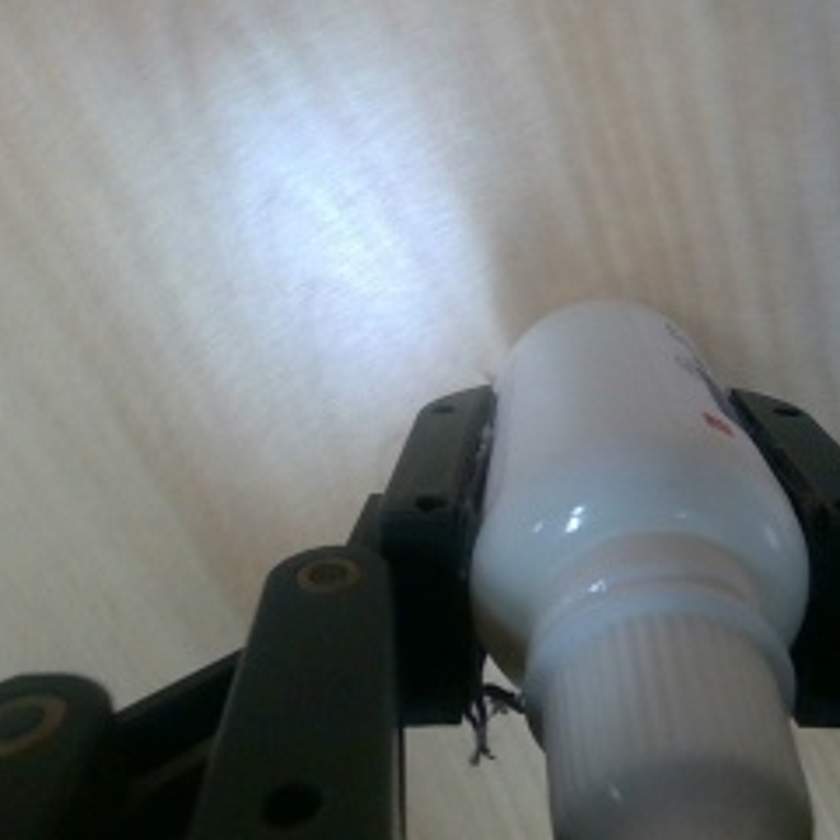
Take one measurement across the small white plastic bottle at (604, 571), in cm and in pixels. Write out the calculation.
Real size ≈ 3.3 cm
Edge pixels: (470, 573), (806, 569)
Size in pixels = sqrt((806 - 470)^2 + (573 - 569)^2) = 336 px
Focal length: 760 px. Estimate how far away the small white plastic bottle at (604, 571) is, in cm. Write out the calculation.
Depth = focal length * real size / size in pixels = 760 * 3.3 / 336 = 7.5 cm
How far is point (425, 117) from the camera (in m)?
0.115
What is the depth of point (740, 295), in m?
0.123
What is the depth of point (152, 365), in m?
0.132
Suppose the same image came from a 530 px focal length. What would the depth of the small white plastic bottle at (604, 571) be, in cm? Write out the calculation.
Depth = focal length * real size / size in pixels = 530 * 3.3 / 336 = 5.2 cm
